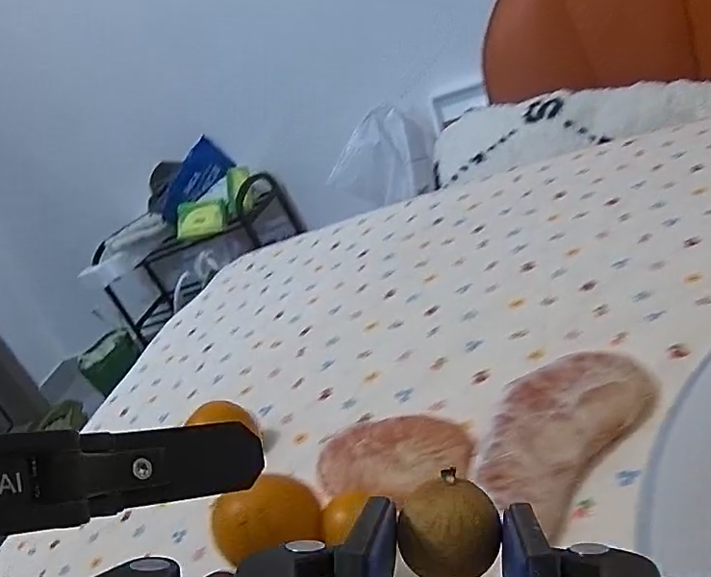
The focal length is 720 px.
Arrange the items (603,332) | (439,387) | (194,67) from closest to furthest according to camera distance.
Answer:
(603,332)
(439,387)
(194,67)

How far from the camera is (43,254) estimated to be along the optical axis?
98.67 inches

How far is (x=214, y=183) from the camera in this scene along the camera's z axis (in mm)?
1995

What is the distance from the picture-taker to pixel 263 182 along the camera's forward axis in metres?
2.00

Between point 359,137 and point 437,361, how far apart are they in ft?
4.39

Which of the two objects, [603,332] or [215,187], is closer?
[603,332]

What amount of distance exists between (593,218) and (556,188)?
0.205ft

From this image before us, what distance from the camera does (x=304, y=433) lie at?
342 mm

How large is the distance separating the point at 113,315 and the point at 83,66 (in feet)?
2.58

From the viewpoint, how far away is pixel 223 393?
1.373ft

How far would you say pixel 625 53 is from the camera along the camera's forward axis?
29.56 inches

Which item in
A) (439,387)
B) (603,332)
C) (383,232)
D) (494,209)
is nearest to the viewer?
(603,332)

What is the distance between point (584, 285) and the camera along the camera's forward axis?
1.101 feet

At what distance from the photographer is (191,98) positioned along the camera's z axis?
1.97m

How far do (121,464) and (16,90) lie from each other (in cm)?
236.8

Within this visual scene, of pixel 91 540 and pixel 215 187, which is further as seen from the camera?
pixel 215 187

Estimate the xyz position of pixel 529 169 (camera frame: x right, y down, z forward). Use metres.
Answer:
(0.122, -0.085, 0.495)

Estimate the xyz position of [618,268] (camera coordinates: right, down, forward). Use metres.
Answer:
(0.128, -0.011, 0.335)

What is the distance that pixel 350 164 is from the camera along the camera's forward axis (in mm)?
1633

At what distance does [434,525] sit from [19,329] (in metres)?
2.89

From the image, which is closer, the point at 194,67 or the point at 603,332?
the point at 603,332

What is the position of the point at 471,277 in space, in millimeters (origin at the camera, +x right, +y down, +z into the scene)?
(65, -6, 399)

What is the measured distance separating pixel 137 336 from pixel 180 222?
502 millimetres
